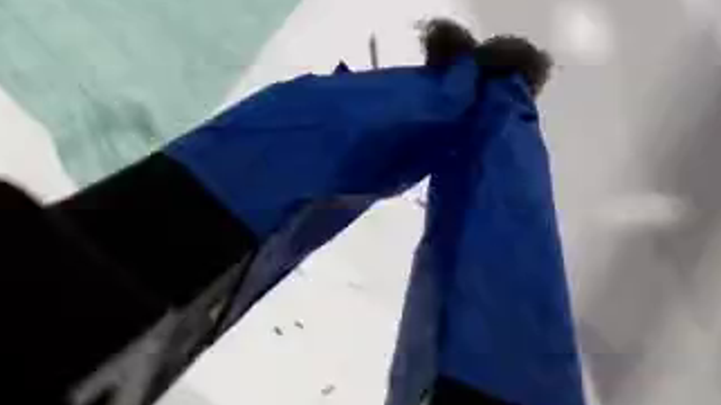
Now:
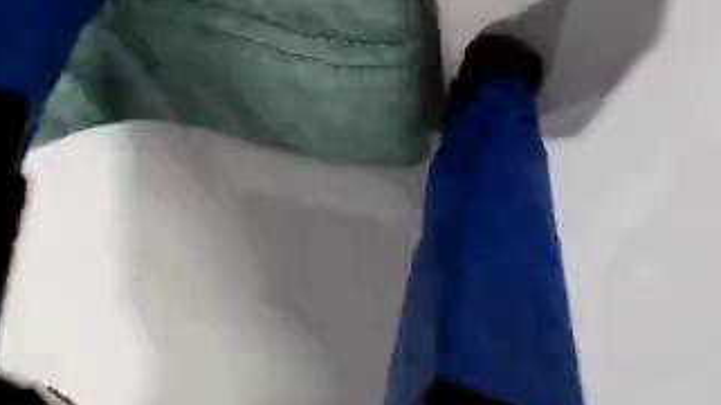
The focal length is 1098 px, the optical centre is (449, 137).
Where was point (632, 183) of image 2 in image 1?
out of view
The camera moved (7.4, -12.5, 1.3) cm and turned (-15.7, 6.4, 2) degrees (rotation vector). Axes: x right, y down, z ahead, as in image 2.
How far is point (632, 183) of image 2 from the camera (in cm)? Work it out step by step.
Same point in image 1: out of view, so can't triangulate
Estimated depth ≈ 19.8 cm
